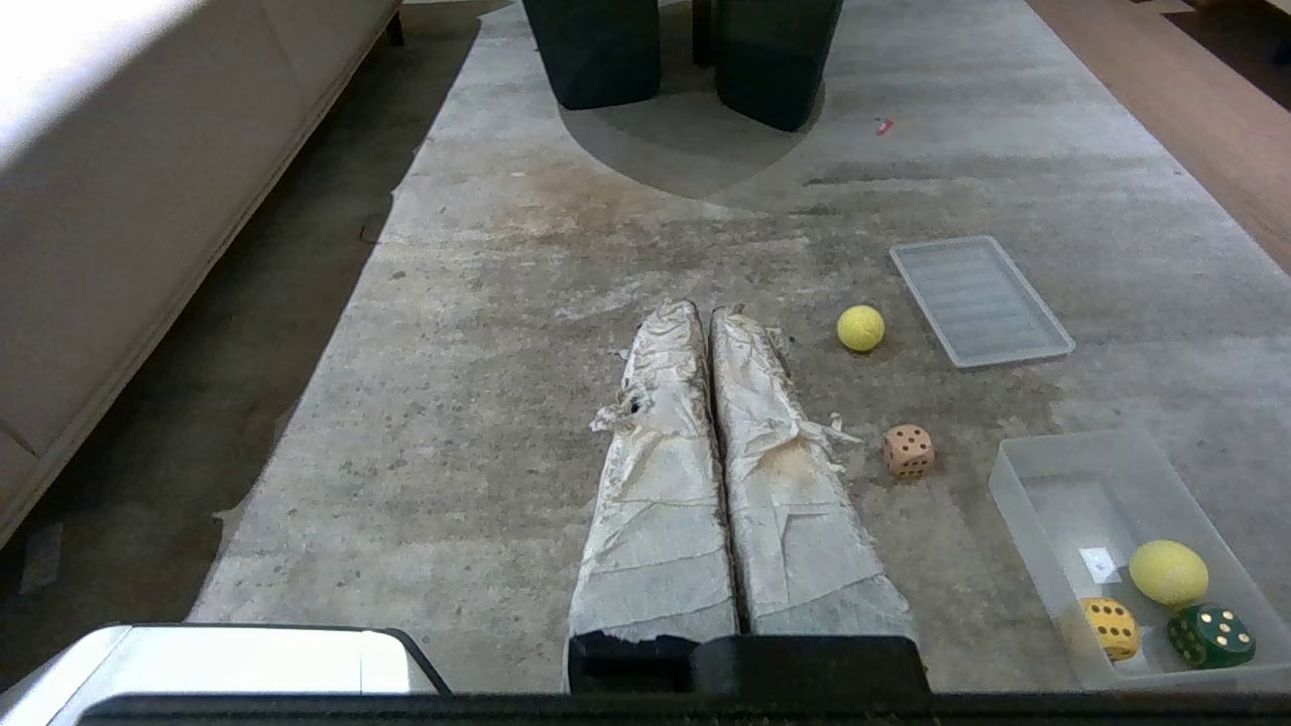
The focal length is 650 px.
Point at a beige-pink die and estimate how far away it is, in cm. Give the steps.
Position in the image: (909, 450)
Opposite edges: (908, 424), (908, 479)
Span in pixels = 479 - 424 = 55 px
True span ~ 6.9 cm
Depth = focal length * true span / span in pixels = 650 * 6.9 / 55 = 81.5 cm
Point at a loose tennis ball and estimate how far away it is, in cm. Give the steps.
Position in the image: (859, 327)
Opposite edges: (836, 325), (885, 333)
Span in pixels = sqrt((885 - 836)**2 + (333 - 325)**2) = 50 px
True span ~ 6.9 cm
Depth = focal length * true span / span in pixels = 650 * 6.9 / 50 = 89.7 cm
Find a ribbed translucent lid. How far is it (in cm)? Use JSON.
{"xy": [978, 299], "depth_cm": 101.8}
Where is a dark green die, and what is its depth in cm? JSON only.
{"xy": [1210, 635], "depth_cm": 63.2}
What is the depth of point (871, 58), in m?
1.586
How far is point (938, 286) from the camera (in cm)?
104.4
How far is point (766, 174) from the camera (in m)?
1.280
